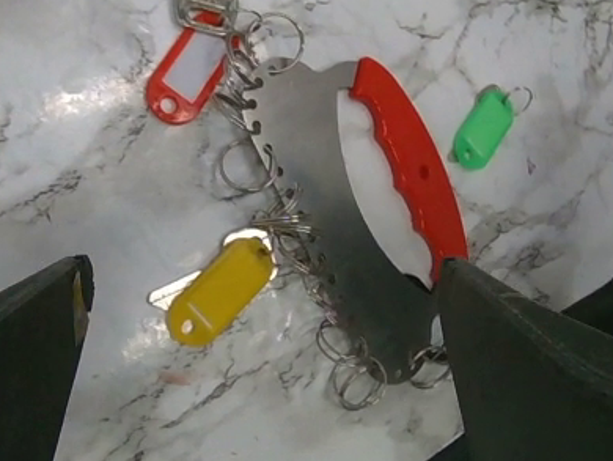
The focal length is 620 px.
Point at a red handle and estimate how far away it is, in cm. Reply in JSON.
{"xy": [404, 140], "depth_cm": 28.2}
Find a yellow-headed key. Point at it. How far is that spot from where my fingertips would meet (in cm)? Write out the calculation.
Where the fingertips would meet: pixel (262, 272), depth ≈ 14.9 cm
Yellow-headed key: pixel (201, 312), depth ≈ 22.9 cm
Ahead = object depth − fingertip depth = 22.9 − 14.9 = 8.0 cm
Right of the fingertips ≈ -2.6 cm
Down from the fingertips ≈ 2.5 cm
Total distance = √(ahead² + right² + down²) = √(8.0² + (-2.6)² + 2.5²) = 8.8 cm
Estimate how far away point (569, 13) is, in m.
0.360
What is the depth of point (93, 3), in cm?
21.8
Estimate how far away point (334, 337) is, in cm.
26.4
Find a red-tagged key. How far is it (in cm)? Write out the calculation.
Pixel: (181, 85)
Opposite edges: (163, 60), (211, 92)
Size in pixels = √((211 − 163)² + (92 − 60)²) = 58 px
Actual size ≈ 2.2 cm
Depth = focal length × actual size / size in pixels = 620 × 2.2 / 58 = 23.5 cm
